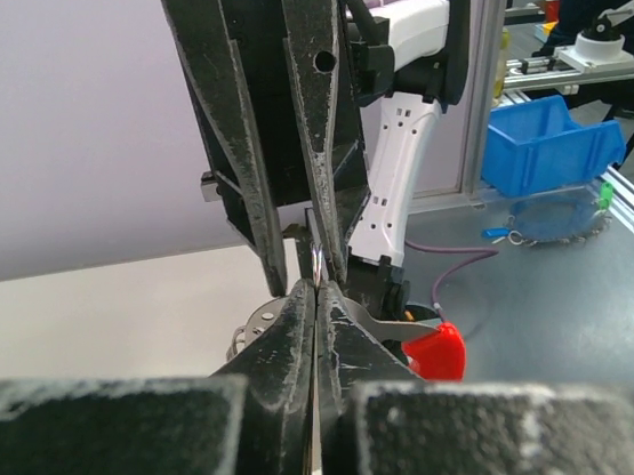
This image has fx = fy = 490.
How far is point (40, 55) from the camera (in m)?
0.67
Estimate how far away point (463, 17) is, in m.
0.50
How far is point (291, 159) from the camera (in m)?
0.21
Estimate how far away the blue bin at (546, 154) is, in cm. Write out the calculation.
Actual span ≈ 23.4 cm
Edge pixels: (483, 158), (620, 127)
Span in pixels = sqrt((620 - 483)^2 + (158 - 127)^2) = 140 px
Distance = focal length * actual span / span in pixels = 490 * 23.4 / 140 = 81.9 cm
